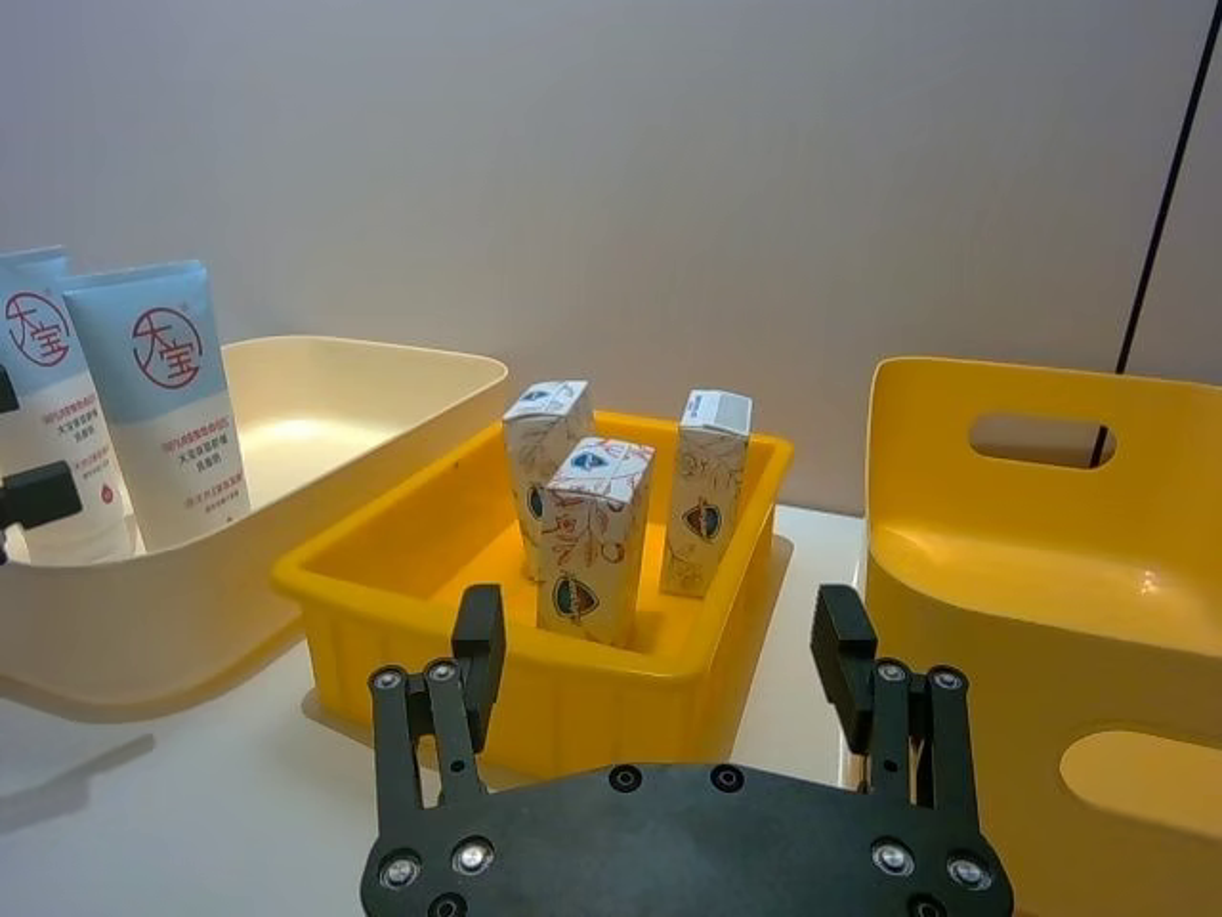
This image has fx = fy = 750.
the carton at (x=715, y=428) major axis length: 11.0 centimeters
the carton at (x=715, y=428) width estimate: 3.3 centimeters
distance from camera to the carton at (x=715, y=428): 37.0 centimeters
